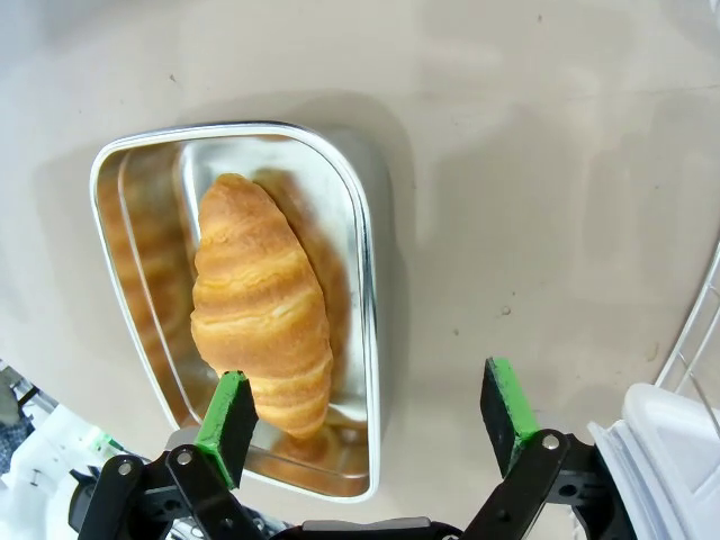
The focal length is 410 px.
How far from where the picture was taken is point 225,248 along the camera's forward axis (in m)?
0.166

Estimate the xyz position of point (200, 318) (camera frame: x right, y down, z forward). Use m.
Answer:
(-0.074, 0.019, 0.181)

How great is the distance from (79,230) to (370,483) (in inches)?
10.12

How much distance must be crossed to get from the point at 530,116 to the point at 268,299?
12.6cm

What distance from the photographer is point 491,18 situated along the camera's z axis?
12.2 centimetres

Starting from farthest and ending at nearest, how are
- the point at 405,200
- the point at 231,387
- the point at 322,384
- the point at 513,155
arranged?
the point at 322,384, the point at 405,200, the point at 513,155, the point at 231,387

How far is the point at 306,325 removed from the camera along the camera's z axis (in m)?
0.175

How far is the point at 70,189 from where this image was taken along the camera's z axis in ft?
0.764

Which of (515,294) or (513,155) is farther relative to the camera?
(515,294)

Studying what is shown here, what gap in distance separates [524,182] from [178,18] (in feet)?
0.570

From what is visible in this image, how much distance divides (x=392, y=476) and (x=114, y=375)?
266mm

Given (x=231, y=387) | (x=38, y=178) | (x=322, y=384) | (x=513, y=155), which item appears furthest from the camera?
(x=38, y=178)

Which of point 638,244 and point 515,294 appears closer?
point 638,244

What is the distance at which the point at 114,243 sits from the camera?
0.531 ft

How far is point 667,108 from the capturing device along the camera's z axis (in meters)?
0.113

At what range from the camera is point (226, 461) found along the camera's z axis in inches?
3.91

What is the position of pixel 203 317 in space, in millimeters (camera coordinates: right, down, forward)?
(-72, 18, 179)

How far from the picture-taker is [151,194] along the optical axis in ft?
0.585

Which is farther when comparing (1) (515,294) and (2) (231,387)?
(1) (515,294)

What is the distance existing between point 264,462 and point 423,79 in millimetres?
213

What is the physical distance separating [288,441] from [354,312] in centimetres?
9.7

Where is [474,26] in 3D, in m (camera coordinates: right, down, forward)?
(0.041, -0.091, 0.125)

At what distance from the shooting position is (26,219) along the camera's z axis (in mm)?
272
